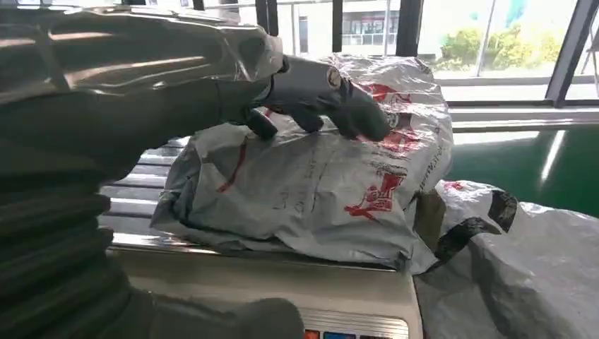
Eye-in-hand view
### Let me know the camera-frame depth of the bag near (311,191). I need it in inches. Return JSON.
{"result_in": 6.0}

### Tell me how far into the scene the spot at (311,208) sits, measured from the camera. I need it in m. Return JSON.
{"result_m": 0.151}

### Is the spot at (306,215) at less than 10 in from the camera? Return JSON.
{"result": true}

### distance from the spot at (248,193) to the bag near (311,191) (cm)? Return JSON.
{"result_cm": 3.6}

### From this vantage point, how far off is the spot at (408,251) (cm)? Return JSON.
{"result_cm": 13.2}

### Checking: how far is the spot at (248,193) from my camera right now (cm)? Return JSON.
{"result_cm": 16.7}

